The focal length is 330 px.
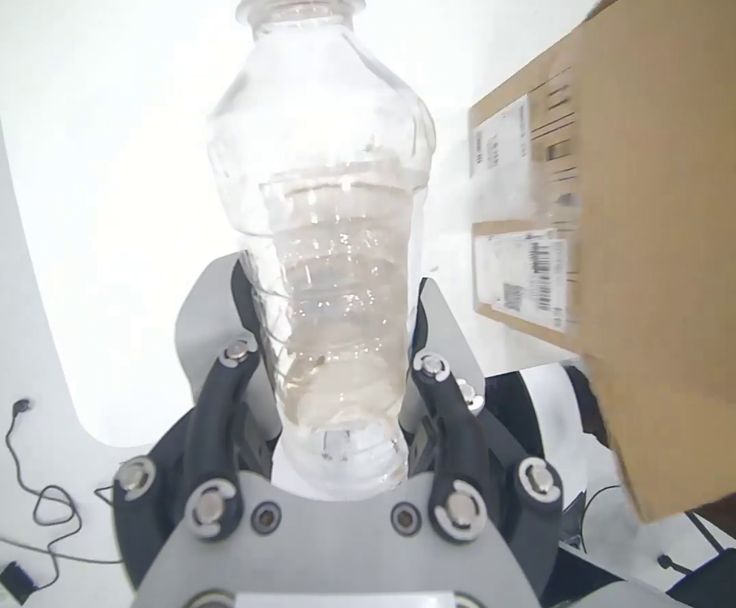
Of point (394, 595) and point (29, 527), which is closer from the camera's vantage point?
point (394, 595)

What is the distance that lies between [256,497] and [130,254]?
0.36 metres

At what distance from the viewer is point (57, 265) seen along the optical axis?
30.6cm

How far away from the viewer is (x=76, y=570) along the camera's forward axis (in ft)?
3.07

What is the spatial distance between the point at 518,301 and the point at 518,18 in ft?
1.07

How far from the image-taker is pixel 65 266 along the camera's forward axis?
30.8 cm

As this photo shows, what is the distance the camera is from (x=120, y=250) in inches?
12.50

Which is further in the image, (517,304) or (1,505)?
(1,505)

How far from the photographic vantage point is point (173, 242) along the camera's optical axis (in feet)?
1.08

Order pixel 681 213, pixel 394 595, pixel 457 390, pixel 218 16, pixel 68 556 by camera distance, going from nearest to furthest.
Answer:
pixel 394 595 → pixel 457 390 → pixel 681 213 → pixel 218 16 → pixel 68 556

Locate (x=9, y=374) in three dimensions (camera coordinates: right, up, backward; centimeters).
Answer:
(-104.9, -21.2, -82.9)

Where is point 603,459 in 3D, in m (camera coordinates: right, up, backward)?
(0.879, -0.580, -1.275)

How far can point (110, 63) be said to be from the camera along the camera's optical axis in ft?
0.92

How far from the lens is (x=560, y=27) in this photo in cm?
36.8

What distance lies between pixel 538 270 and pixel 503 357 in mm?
175

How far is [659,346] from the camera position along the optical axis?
0.675ft

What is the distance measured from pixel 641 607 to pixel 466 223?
0.56 metres
